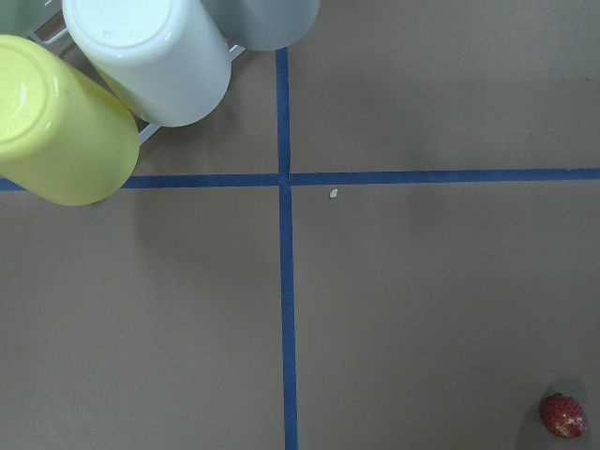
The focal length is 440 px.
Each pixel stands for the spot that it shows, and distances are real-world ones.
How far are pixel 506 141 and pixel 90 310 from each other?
355mm

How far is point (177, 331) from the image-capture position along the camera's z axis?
0.331 meters

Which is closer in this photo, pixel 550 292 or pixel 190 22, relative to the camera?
pixel 190 22

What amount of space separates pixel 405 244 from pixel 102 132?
0.754ft

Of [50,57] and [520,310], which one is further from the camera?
[520,310]

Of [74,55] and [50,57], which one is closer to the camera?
[50,57]

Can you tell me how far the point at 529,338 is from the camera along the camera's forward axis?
1.126 feet

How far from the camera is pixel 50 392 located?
323 millimetres

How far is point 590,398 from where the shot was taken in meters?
0.342

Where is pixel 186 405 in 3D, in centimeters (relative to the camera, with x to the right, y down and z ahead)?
(-8.6, 13.3, 32.7)

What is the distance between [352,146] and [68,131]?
0.213m

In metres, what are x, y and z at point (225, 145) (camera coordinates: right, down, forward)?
(-0.059, -0.065, 0.346)

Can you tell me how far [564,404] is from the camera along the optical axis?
0.322 metres

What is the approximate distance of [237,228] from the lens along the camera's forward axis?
0.340m

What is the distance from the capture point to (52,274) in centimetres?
33.0

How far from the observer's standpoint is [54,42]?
0.345 metres

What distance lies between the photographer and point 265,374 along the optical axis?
1.088ft

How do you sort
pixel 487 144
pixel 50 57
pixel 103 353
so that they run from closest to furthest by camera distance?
pixel 50 57, pixel 103 353, pixel 487 144

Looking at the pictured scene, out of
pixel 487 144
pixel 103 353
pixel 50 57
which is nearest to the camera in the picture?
pixel 50 57

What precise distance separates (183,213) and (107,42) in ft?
0.538

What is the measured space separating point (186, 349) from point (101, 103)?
189 millimetres

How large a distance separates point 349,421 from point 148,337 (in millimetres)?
165

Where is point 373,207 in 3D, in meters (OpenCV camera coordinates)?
(0.058, -0.016, 0.347)
